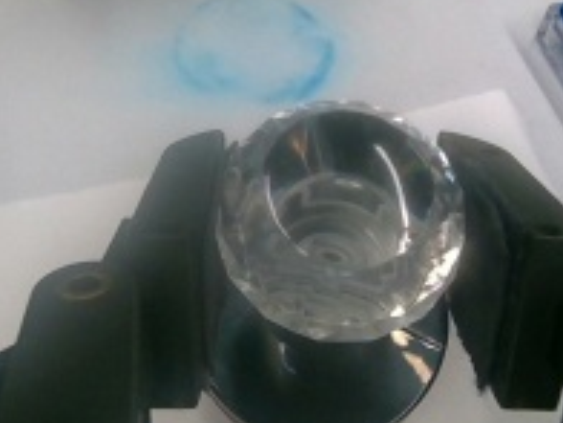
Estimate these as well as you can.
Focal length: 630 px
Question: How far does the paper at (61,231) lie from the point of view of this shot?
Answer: 16 centimeters

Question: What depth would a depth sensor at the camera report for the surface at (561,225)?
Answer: 8 centimeters

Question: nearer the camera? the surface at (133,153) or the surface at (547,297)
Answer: the surface at (547,297)

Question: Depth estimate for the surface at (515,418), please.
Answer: 14 centimeters

